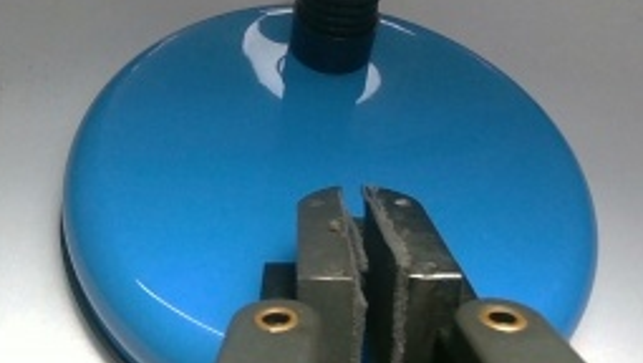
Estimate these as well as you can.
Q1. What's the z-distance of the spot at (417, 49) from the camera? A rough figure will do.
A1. 17 cm

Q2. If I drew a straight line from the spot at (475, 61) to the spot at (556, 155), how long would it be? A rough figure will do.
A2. 4 cm

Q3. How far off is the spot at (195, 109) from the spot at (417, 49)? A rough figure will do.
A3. 7 cm

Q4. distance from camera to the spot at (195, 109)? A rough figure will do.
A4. 14 cm

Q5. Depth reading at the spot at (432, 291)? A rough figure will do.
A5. 8 cm

